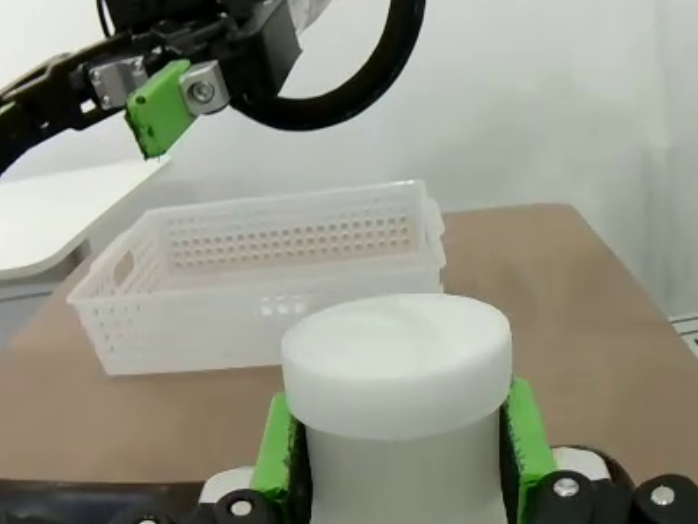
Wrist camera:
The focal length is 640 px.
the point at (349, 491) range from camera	12.1 cm
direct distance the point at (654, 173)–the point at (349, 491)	145.8 cm
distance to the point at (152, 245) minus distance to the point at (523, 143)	-74.2 cm
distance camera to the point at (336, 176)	139.9 cm
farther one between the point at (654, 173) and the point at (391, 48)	the point at (654, 173)
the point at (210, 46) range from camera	22.8 cm
